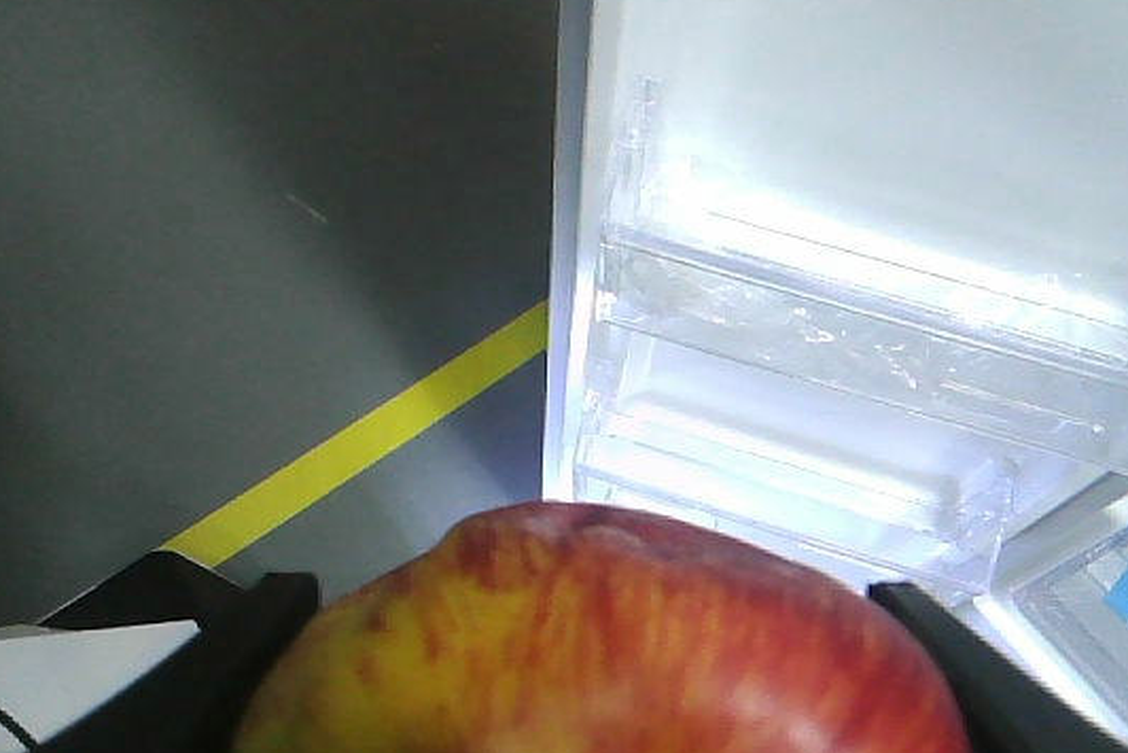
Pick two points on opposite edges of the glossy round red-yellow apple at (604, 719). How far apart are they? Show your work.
Physical size ~ 6.1 cm
Edges: (244, 719), (959, 719)
Size in the image = 959 - 244 = 715 px
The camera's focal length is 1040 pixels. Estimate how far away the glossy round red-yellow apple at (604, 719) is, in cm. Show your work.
Depth = focal length * physical size / size in the image = 1040 * 6.1 / 715 = 8.9 cm
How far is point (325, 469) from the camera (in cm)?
116.0
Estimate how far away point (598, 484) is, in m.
0.741
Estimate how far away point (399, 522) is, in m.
1.142
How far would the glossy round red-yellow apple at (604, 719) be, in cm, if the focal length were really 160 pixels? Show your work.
Depth = focal length * physical size / size in the image = 160 * 6.1 / 715 = 1.4 cm
